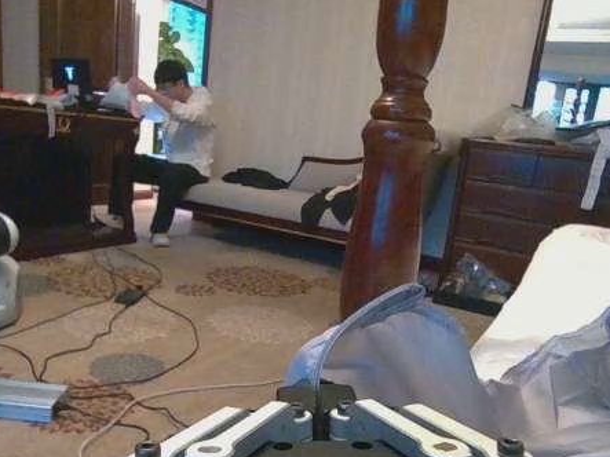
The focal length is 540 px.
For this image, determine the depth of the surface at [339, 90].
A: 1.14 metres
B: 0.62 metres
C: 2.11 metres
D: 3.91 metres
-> D
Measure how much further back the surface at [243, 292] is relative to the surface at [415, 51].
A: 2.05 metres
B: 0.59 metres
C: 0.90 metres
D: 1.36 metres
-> A
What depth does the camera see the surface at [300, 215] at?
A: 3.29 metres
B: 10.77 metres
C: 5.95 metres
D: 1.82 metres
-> A
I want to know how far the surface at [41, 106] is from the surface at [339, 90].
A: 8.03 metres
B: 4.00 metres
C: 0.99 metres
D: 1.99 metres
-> D
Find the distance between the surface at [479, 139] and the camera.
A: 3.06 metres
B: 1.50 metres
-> A
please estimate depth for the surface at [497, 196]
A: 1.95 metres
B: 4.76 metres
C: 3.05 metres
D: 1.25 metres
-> C
